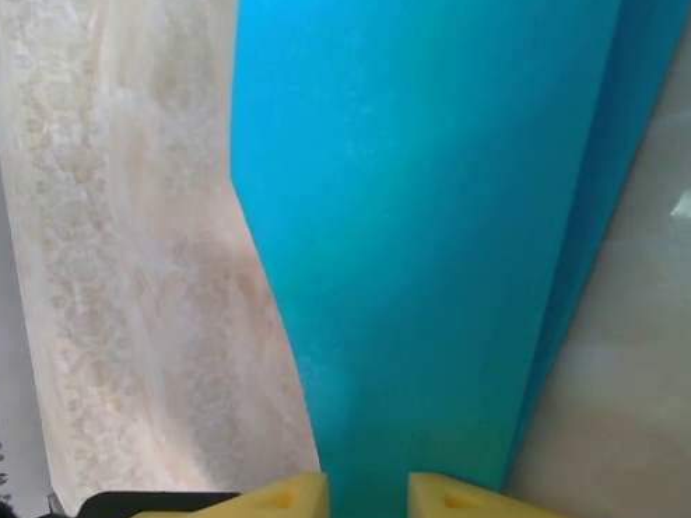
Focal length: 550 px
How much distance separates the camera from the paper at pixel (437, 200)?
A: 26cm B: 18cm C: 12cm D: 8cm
D

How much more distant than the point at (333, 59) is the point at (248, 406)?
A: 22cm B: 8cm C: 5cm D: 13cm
B

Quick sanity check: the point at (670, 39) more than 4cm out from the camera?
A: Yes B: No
A

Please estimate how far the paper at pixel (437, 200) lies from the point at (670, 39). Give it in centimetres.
3cm

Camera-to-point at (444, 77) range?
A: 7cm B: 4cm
A

